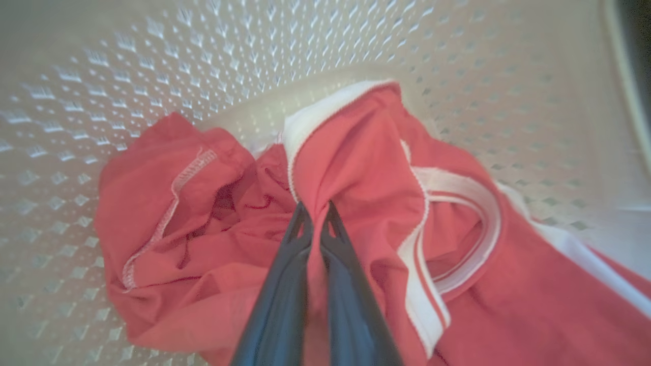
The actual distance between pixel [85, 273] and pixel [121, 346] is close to 4.9 cm.
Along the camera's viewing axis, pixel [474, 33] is 25.8 cm out.
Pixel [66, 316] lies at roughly 12.3 cm from the camera.
